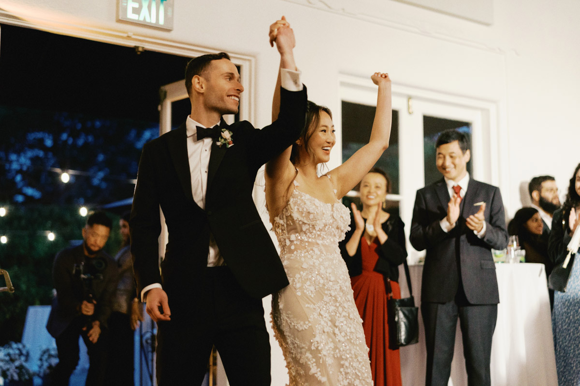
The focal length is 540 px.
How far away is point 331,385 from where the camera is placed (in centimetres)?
213

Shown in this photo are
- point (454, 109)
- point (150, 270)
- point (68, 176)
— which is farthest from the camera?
point (68, 176)

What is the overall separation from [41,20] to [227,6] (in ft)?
4.23

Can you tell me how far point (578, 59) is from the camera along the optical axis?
5941 mm

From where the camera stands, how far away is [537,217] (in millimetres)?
4984

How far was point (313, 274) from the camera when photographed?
2.24 metres

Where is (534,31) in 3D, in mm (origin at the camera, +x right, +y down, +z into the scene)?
(2546, -1690, 5645)

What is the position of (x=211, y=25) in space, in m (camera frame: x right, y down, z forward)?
(-0.57, -1.22, 3.95)

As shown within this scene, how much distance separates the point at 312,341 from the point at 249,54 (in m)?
2.57

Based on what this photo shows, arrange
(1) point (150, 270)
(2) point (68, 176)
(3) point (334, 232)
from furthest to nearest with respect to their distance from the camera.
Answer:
(2) point (68, 176), (3) point (334, 232), (1) point (150, 270)

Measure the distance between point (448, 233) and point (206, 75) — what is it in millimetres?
2247

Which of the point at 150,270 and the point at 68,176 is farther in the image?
the point at 68,176

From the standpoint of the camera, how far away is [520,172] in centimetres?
538

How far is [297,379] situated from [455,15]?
13.3 ft

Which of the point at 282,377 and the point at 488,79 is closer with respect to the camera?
the point at 282,377

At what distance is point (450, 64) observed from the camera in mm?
5082

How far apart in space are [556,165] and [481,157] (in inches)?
34.8

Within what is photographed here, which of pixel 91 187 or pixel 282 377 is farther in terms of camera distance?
pixel 91 187

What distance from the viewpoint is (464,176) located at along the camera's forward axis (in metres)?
3.97

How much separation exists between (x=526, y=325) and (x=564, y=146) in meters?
2.41

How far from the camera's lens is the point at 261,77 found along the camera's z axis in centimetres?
411

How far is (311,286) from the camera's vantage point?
2.22m

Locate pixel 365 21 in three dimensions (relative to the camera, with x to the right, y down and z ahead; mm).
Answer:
(652, -1477, 4668)
